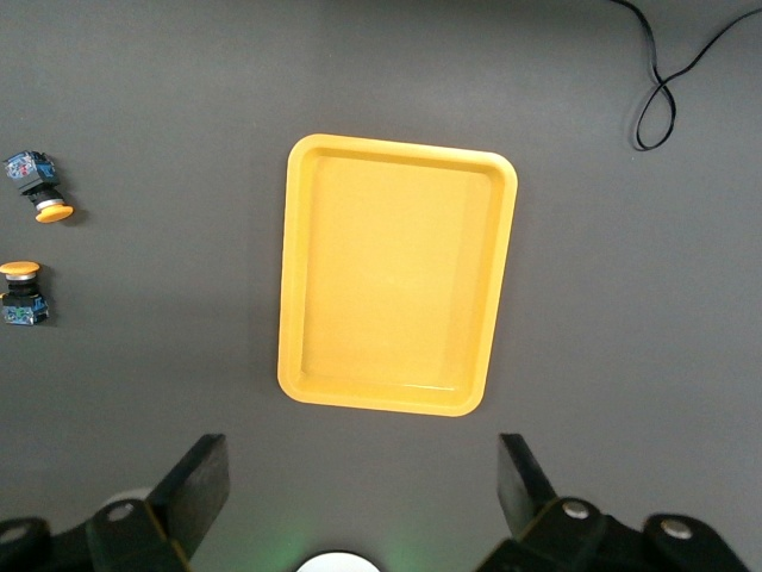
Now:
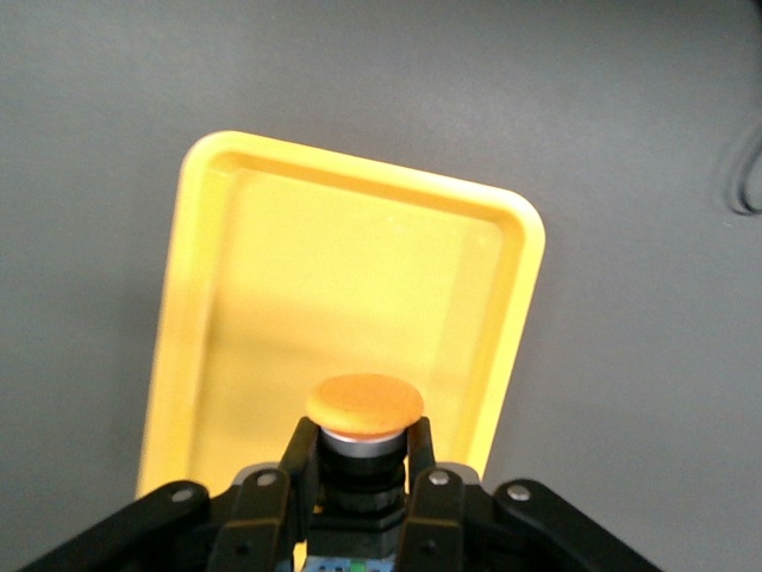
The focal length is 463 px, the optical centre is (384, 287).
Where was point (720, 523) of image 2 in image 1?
[645, 350]
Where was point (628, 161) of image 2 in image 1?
[566, 124]
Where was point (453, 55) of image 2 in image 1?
[448, 67]
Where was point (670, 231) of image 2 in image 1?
[598, 166]
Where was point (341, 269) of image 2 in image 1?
[389, 214]
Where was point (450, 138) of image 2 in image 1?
[452, 121]
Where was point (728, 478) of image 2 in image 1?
[647, 321]
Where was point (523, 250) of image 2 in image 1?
[504, 189]
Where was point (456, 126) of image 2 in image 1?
[455, 113]
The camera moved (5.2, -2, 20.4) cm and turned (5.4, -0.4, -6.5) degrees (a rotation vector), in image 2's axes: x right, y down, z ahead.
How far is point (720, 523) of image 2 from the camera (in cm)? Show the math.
Same point in image 1: (645, 350)
Lens distortion: small
Corrected for the turn = (645, 350) rotated by (-5.4, 0.4, 6.5) degrees = (643, 426)
Parallax in y = 426 − 523 = -97 px
Pixels from centre = 426 − 287 = 139 px
Depth = (focal length × move down − pixels from centre × move ahead) / parallax = (463 × (-2) − 139 × 20.4) / (-97) = (-926 − 2835.6) / (-97) = -3761.6 / (-97) = 38.8 cm
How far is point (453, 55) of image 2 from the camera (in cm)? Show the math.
Same point in image 1: (448, 67)
Lens distortion: small
Corrected for the turn = (448, 67) rotated by (-5.4, 0.4, 6.5) degrees = (470, 126)
Parallax in y = 126 − 55 = 71 px
Pixels from centre = 126 − 287 = -161 px
Depth = (focal length × move down − pixels from centre × move ahead) / parallax = (463 × (-2) − (-161) × 20.4) / 71 = (-926 − (-3284.4)) / 71 = 2358.4 / 71 = 33.2 cm
